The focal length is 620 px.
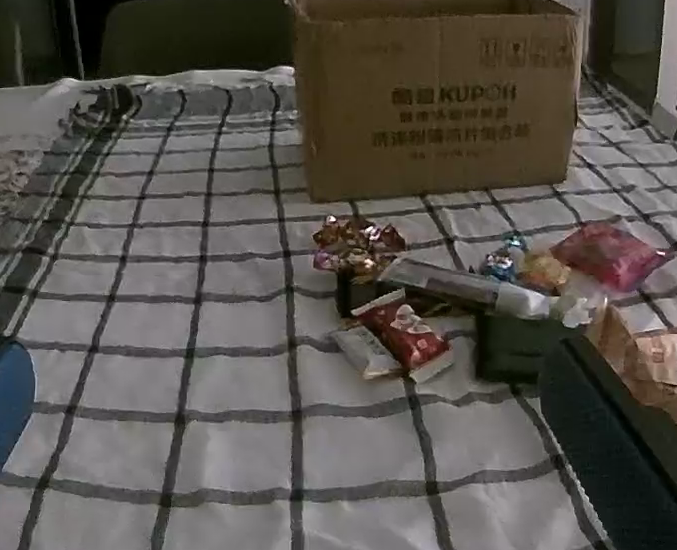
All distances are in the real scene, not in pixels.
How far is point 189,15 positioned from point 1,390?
945 mm

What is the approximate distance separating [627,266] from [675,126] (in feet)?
8.537

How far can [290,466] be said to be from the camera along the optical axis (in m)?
0.282

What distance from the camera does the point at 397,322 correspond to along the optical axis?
0.344 m

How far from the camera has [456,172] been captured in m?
0.502

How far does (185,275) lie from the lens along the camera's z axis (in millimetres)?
418

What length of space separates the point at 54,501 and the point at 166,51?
0.821m

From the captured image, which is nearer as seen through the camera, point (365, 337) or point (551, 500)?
point (551, 500)

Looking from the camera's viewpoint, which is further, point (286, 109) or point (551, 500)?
point (286, 109)

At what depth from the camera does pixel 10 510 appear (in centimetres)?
24.6

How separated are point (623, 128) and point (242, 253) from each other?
458 millimetres

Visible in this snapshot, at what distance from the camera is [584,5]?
3309mm

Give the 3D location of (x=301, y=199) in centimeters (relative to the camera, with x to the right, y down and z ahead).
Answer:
(-3.1, -6.3, 51.2)

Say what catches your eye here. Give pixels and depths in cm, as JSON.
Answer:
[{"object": "checked tablecloth", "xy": [254, 486], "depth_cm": 27.2}, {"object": "open cardboard box", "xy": [439, 108], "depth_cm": 46.6}]

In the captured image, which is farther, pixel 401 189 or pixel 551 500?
pixel 401 189

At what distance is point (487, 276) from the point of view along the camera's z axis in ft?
1.210

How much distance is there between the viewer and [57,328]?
14.38 inches

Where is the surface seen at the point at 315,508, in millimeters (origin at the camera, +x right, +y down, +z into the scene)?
(-9, 105, 261)
